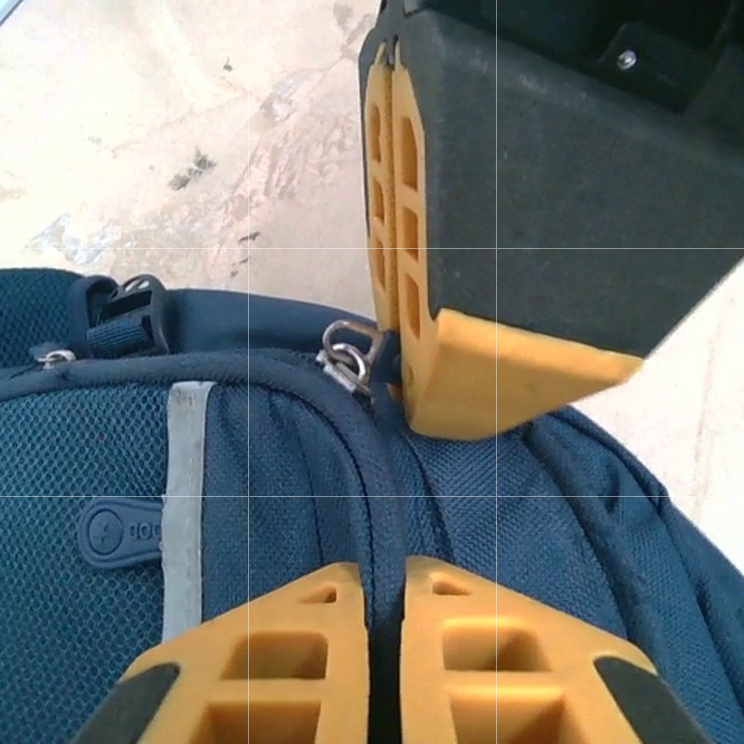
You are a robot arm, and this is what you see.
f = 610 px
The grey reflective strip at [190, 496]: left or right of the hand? left
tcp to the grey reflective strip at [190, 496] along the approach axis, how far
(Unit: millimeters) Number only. 26
